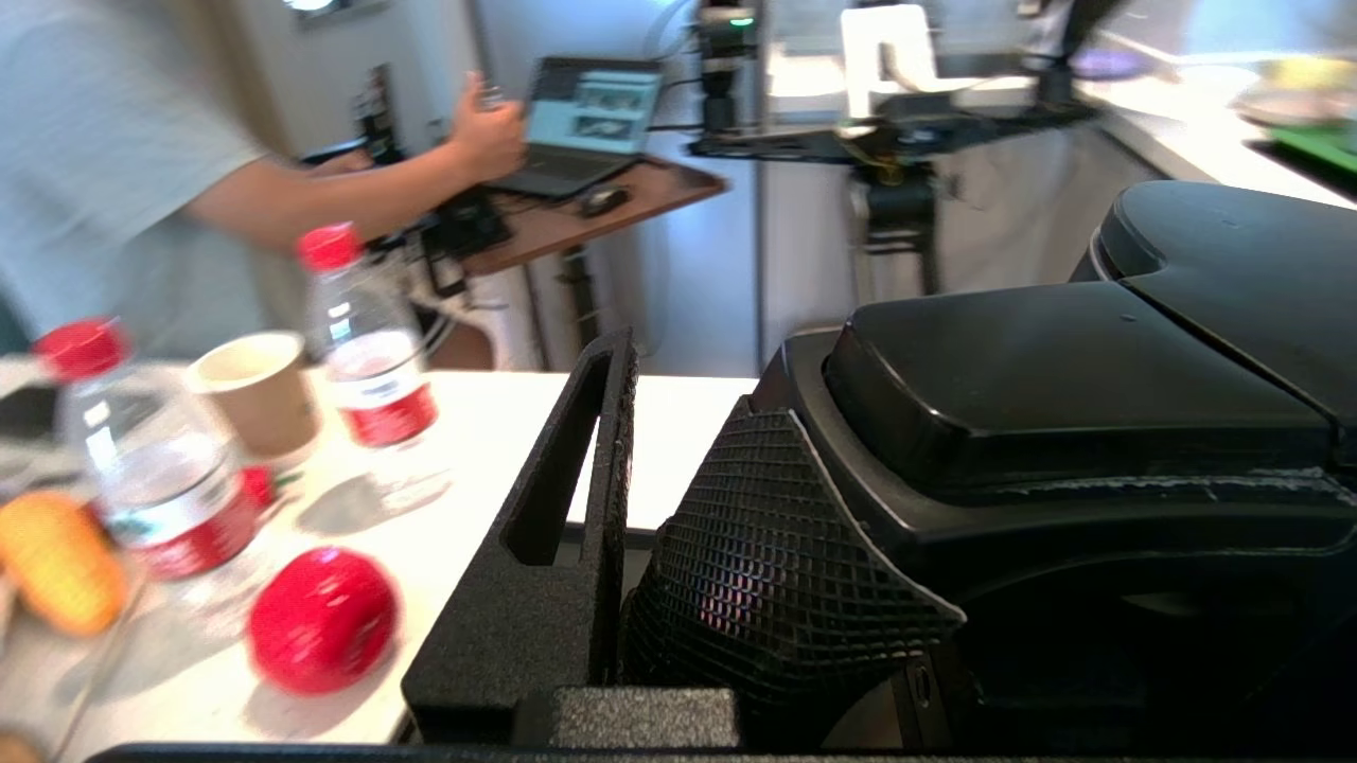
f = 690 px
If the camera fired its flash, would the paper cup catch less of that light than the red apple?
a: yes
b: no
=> a: yes
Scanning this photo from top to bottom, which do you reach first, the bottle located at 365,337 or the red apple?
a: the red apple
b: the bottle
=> b: the bottle
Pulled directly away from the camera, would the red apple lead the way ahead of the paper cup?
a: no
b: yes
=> a: no
